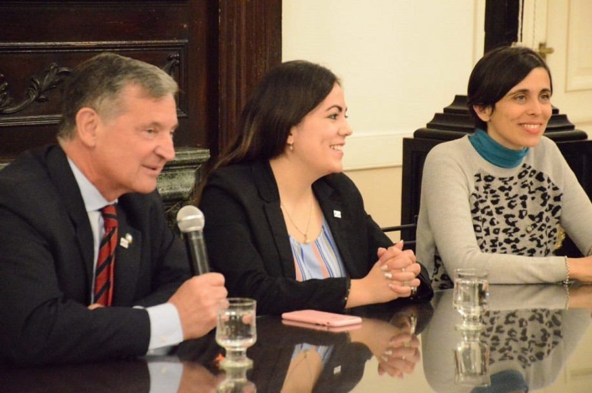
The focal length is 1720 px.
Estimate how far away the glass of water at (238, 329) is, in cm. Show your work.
Edge pixels: (235, 298), (235, 368)
True size parallel to the image plane ≈ 13.1 cm
Size in pixels = 368 − 298 = 70 px
Depth = focal length × true size / size in pixels = 1720 × 13.1 / 70 = 321.9 cm
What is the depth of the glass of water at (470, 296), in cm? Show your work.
Edge pixels: (472, 269), (469, 330)
True size parallel to the image plane ≈ 13.5 cm
Size in pixels = √((472 − 469)² + (330 − 269)²) = 61 px
Depth = focal length × true size / size in pixels = 1720 × 13.5 / 61 = 380.7 cm
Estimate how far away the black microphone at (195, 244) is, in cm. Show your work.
Edge pixels: (185, 205), (207, 273)
True size parallel to the image plane ≈ 13.6 cm
Size in pixels = √((207 − 185)² + (273 − 205)²) = 71 px
Depth = focal length × true size / size in pixels = 1720 × 13.6 / 71 = 329.5 cm
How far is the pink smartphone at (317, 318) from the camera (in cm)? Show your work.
Edge pixels: (283, 313), (360, 324)
True size parallel to the image plane ≈ 17.4 cm
Size in pixels = √((360 − 283)² + (324 − 313)²) = 78 px
Depth = focal length × true size / size in pixels = 1720 × 17.4 / 78 = 383.7 cm
